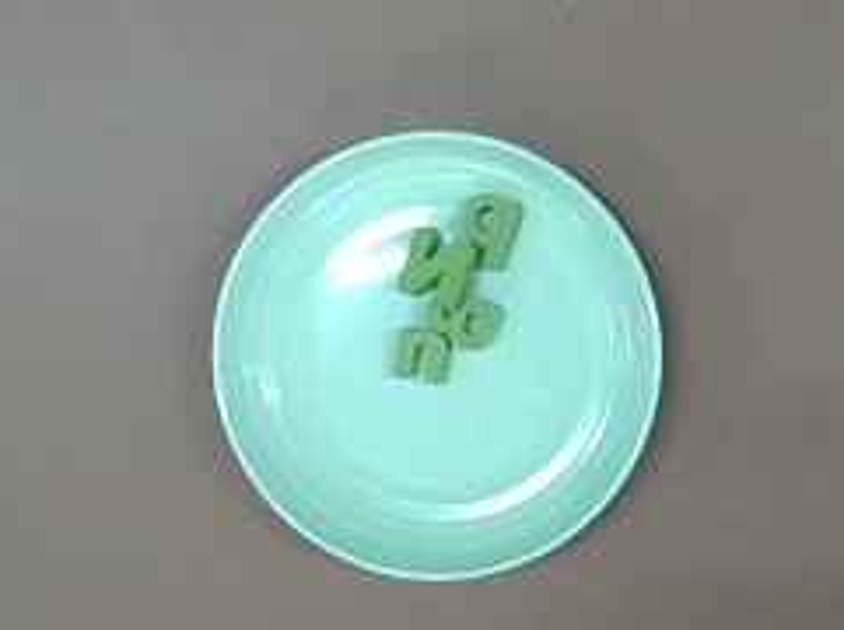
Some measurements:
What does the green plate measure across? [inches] Roughly 7.8 inches.
